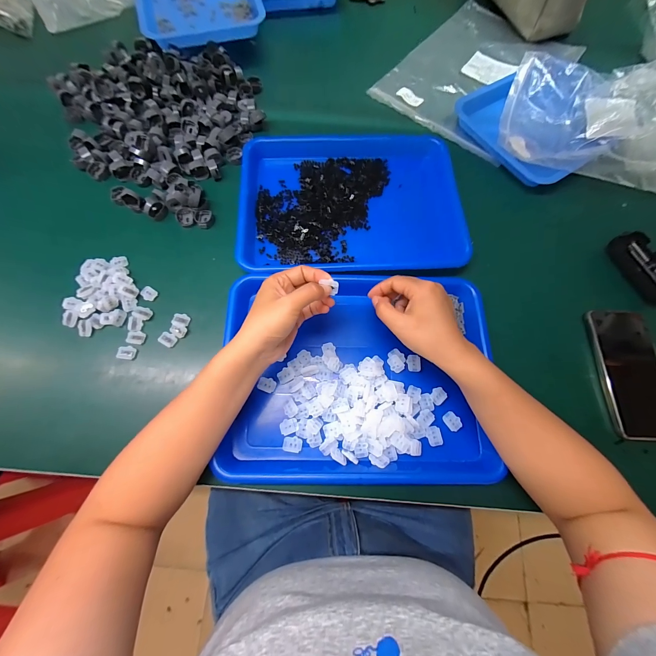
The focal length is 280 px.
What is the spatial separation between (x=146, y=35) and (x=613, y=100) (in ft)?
2.640

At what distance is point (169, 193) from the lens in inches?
16.11

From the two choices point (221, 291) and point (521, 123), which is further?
point (521, 123)

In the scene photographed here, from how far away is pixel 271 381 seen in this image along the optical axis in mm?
345

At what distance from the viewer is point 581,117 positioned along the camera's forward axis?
1.558 ft

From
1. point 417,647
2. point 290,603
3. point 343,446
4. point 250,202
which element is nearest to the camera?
point 417,647

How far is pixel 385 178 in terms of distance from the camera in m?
0.443

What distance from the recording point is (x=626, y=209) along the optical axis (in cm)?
45.4

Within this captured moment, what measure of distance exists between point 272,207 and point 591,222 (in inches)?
20.79

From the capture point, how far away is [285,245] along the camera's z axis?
1.328ft

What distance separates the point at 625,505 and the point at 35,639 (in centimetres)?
45.7

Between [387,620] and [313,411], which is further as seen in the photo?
[313,411]

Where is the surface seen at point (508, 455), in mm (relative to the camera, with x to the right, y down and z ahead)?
(187, 132, 287)

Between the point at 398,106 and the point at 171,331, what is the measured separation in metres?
0.543

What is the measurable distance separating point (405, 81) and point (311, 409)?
0.623 m

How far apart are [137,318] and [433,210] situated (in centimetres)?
44.6

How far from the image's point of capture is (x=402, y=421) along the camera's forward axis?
32.3 cm

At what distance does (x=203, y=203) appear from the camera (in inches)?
16.40

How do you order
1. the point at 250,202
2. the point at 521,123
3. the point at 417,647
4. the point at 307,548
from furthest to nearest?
the point at 521,123 > the point at 250,202 > the point at 307,548 > the point at 417,647

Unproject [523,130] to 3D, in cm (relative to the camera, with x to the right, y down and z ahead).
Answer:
(35.3, -35.7, 50.0)

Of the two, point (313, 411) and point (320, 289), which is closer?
point (320, 289)

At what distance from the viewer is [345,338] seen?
373 mm

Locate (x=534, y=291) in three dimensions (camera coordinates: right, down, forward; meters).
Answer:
(0.403, -0.070, 0.541)
